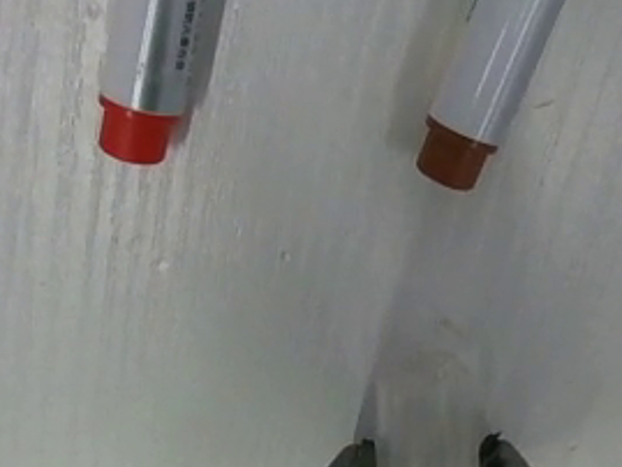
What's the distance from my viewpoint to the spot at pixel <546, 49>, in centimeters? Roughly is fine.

12

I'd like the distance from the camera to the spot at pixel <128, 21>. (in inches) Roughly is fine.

5

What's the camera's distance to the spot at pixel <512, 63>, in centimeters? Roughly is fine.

12

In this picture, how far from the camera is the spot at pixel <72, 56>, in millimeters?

129

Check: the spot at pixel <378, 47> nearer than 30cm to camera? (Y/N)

Y.

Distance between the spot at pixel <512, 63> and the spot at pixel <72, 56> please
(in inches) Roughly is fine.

2

